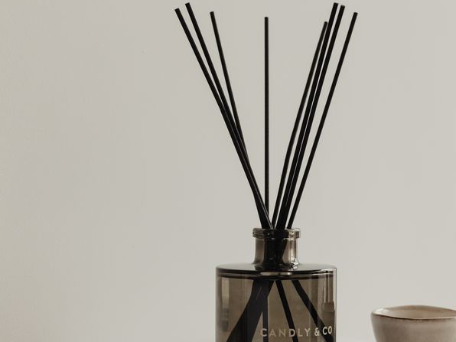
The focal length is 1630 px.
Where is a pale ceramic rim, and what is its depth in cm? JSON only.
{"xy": [405, 316], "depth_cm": 126.2}
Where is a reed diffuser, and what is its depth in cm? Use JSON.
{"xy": [277, 278], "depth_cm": 115.9}
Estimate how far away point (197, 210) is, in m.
1.358
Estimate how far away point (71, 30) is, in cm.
126.7
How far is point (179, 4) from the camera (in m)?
1.345
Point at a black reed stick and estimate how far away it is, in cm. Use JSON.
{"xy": [310, 122], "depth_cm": 120.7}
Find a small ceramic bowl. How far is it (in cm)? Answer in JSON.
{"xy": [419, 335], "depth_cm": 118.6}
